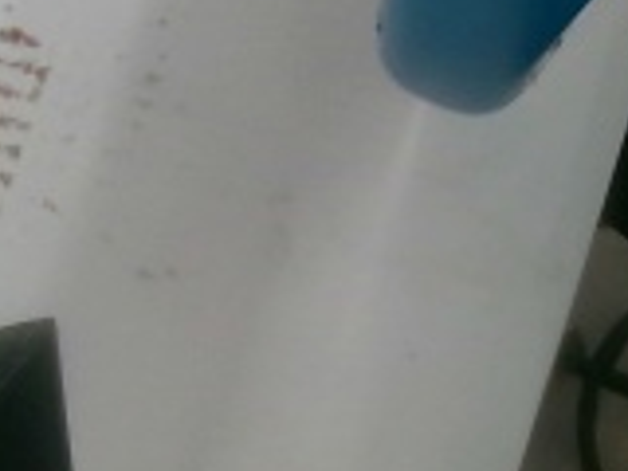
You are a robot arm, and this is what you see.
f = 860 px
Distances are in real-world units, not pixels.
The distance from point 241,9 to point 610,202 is 279 mm.
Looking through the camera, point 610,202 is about 518 mm away.
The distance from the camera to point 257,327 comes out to 332 mm.
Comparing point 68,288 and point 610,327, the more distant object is point 610,327.
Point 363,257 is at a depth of 336 mm.
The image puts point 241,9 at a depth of 345 mm.
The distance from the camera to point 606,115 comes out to 346 mm.
